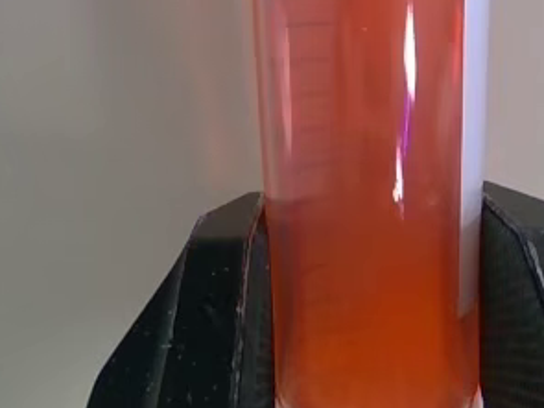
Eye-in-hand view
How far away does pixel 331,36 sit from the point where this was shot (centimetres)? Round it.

In camera coordinates, pixel 331,36 has a depth of 8cm.

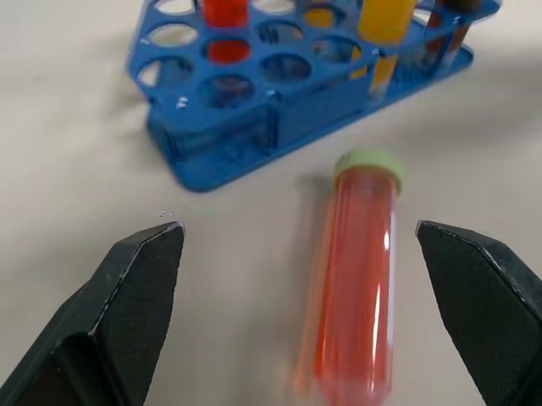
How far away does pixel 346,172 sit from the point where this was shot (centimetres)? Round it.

In camera coordinates, pixel 346,172 has a depth of 17cm.

